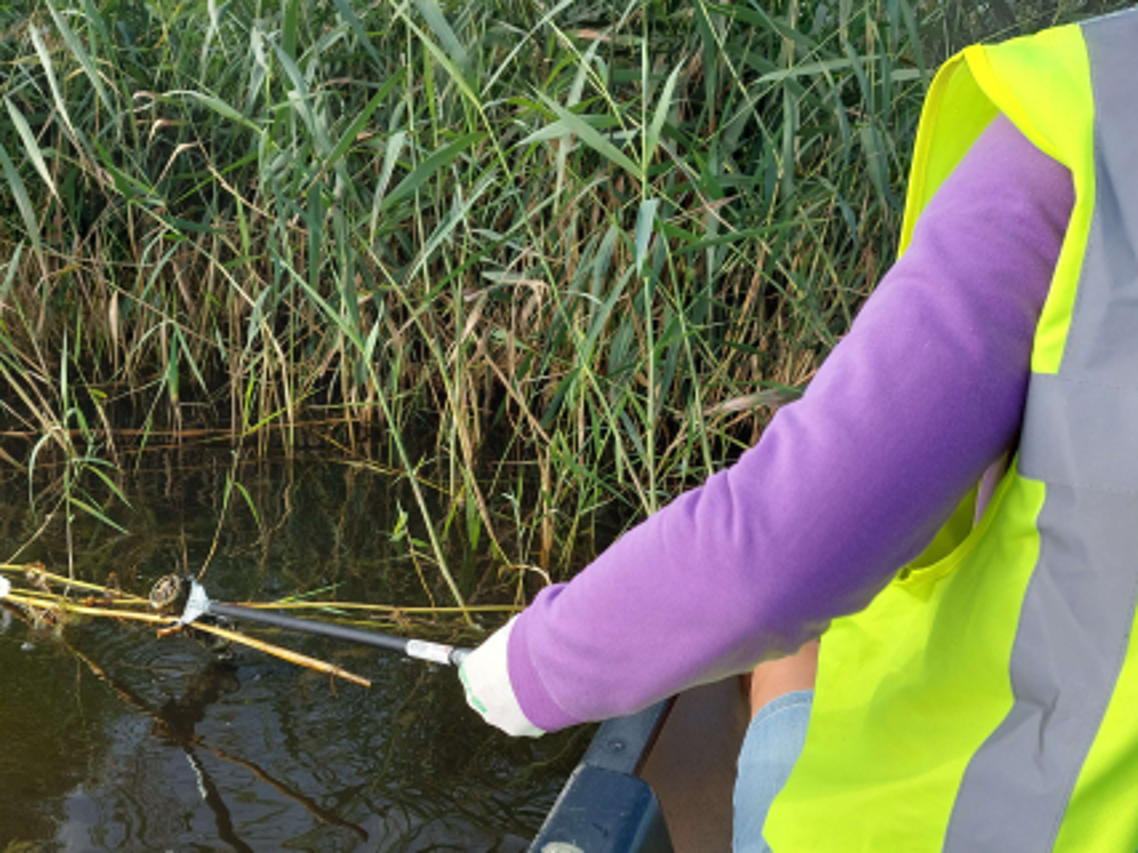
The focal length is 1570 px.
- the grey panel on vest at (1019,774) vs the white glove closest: grey panel on vest
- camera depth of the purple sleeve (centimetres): 93
